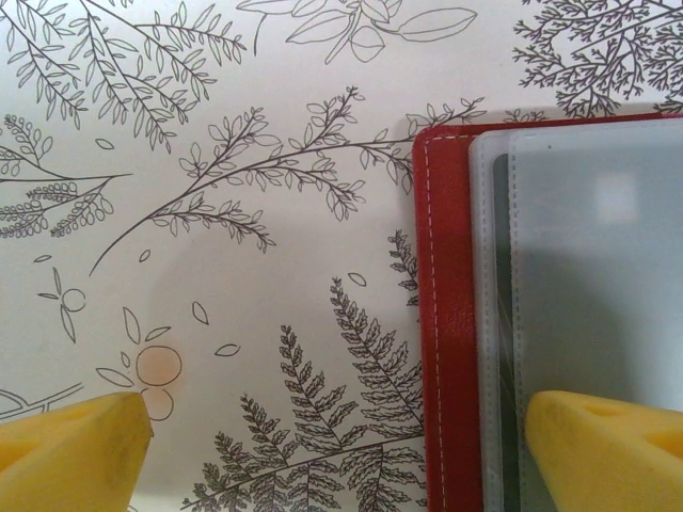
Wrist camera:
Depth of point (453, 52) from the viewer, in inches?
4.3

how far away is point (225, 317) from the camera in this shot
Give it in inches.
4.3

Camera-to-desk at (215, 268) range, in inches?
4.4

